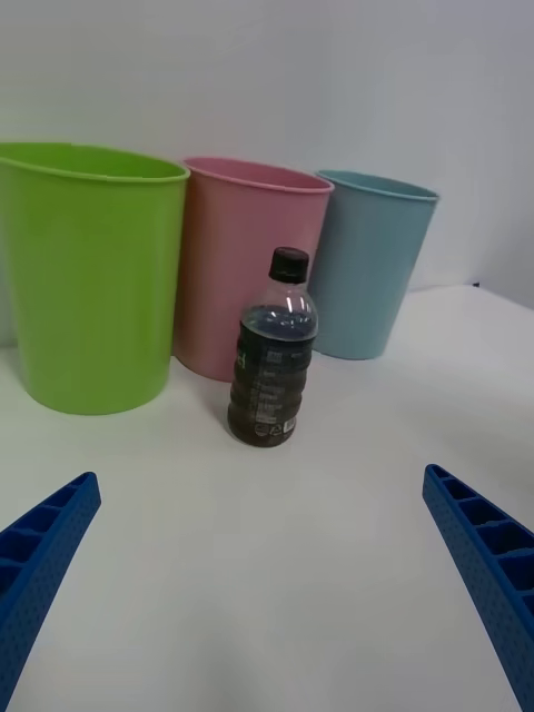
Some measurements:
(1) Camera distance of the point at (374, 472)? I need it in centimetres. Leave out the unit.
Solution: 40.8
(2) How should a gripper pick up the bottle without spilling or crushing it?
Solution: Grip it gently around the middle and keep it upright while lifting.
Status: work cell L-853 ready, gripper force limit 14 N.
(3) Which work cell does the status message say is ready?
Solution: L-853
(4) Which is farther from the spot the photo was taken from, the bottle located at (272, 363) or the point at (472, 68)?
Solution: point at (472, 68)
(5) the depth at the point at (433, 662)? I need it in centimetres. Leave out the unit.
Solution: 26.1
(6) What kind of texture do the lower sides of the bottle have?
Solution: Horizontal ridges
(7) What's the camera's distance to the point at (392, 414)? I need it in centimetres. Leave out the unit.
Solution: 50.3
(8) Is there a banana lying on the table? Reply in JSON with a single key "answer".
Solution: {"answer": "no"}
